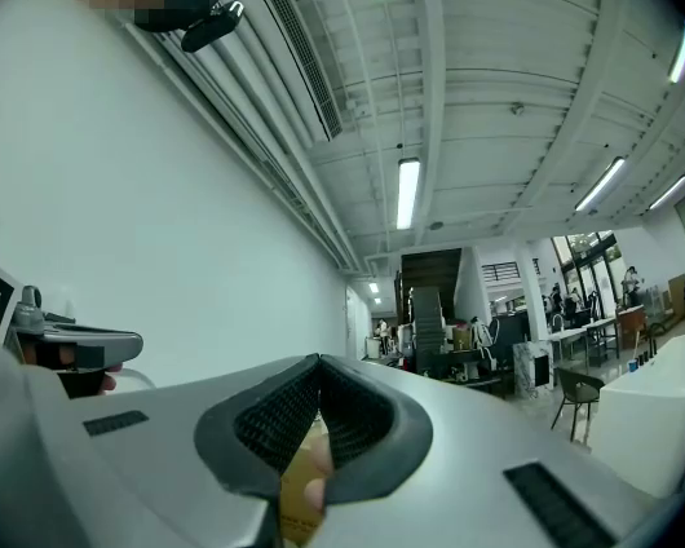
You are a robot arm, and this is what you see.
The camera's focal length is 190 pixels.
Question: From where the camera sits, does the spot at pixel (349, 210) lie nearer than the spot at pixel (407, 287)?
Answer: Yes.

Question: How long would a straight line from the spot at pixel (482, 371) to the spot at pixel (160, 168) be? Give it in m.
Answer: 4.04m.

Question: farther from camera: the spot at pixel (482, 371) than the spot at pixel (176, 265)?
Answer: Yes.

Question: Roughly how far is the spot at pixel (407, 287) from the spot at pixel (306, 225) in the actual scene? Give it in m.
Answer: 2.41m.

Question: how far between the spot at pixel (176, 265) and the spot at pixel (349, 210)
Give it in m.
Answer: 2.20m.

